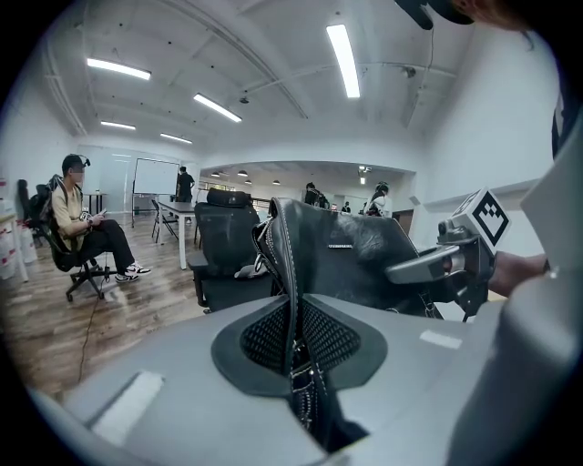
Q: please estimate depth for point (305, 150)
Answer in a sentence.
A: It's about 3.03 m away.
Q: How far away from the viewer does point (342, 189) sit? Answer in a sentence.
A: Point (342, 189) sits about 4.32 m away.
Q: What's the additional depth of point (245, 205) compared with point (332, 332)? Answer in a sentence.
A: Depth difference is 1.10 m.
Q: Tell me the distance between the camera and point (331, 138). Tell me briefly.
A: 2.71 m or so.
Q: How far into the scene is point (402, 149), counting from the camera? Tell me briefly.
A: Estimated at 2.11 m.
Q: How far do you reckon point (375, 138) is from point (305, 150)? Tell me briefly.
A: Approximately 1.60 m.
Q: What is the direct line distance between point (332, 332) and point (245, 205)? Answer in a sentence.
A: They're about 1.22 m apart.
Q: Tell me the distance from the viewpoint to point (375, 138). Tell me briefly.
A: Looks like 2.30 m.
